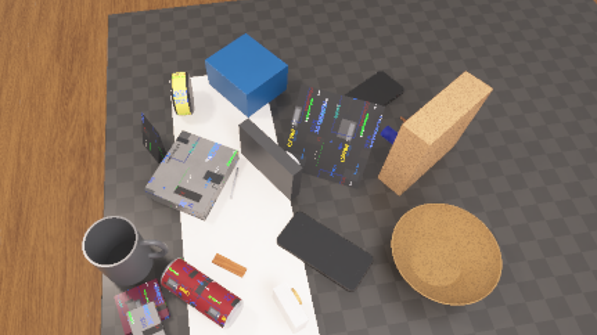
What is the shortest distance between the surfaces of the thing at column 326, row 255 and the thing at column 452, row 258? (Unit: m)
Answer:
Approx. 0.041 m.
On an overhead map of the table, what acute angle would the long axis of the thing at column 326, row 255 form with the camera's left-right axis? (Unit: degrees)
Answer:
Approx. 33°.
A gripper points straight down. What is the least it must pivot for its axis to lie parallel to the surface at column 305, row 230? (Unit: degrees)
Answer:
Approx. 90°.
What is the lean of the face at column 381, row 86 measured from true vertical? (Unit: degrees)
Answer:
Approx. 90°.
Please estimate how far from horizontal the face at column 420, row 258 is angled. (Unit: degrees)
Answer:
Approx. 0°.
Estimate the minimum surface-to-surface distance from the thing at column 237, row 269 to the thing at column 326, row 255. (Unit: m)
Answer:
Approx. 0.068 m.
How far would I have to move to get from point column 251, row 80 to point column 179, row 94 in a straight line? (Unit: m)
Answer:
Approx. 0.143 m.
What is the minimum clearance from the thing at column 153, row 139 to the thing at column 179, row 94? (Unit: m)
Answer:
Approx. 0.062 m.
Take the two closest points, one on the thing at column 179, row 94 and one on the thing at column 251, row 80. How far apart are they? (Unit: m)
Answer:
Approx. 0.039 m.
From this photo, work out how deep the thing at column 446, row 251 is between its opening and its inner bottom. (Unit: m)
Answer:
Approx. 0.050 m.
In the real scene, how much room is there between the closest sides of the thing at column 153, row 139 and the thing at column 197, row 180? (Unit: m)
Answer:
Approx. 0.009 m.
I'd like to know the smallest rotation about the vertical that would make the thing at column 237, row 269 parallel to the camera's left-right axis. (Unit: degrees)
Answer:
Approx. 25°.
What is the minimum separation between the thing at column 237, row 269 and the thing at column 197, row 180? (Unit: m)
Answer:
Approx. 0.067 m.
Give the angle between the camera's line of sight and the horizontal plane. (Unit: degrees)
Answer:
Approx. 58°.
